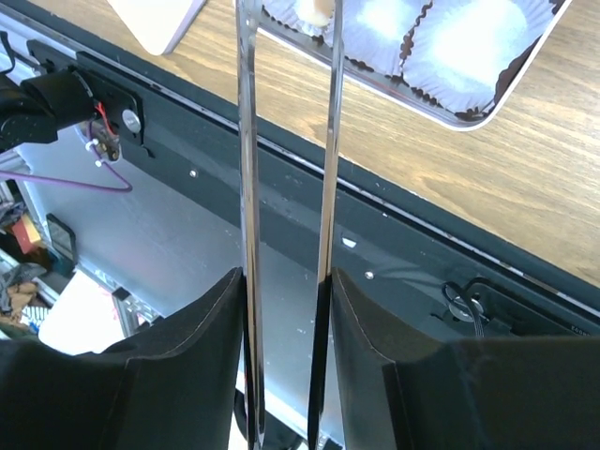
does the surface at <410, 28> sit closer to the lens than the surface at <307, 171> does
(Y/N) Y
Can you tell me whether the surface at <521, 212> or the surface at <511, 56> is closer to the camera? The surface at <511, 56>
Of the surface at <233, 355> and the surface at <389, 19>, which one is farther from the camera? The surface at <389, 19>
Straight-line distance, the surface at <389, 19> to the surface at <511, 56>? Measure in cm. Roughly 7.6 cm
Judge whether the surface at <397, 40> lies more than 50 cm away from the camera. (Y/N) N
